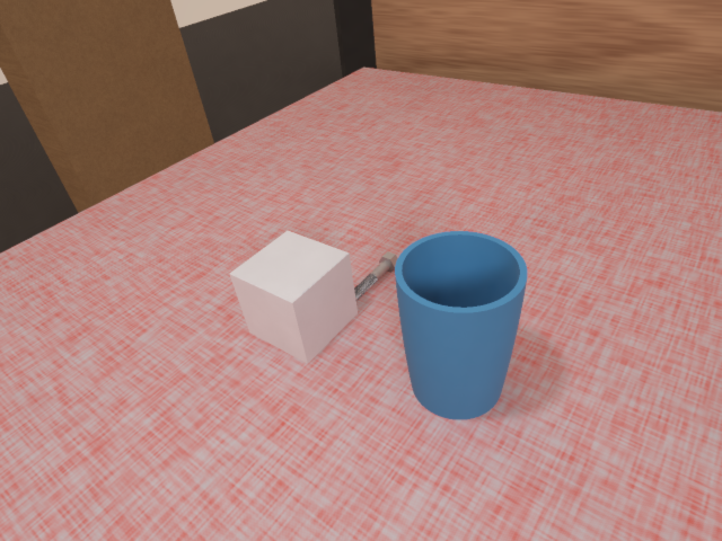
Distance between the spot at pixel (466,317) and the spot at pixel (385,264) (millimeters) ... 155 mm
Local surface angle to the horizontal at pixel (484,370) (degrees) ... 86°
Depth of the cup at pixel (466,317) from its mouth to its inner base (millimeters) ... 78 mm
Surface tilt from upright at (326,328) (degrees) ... 0°
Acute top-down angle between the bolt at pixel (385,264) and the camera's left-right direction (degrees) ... 53°
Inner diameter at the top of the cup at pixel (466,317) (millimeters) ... 54 mm
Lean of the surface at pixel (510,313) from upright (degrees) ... 2°
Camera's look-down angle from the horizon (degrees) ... 39°
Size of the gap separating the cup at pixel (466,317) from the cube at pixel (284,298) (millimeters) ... 54 mm
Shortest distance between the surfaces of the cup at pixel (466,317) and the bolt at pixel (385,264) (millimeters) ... 64 mm
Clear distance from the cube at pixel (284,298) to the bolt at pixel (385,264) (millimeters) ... 6 mm
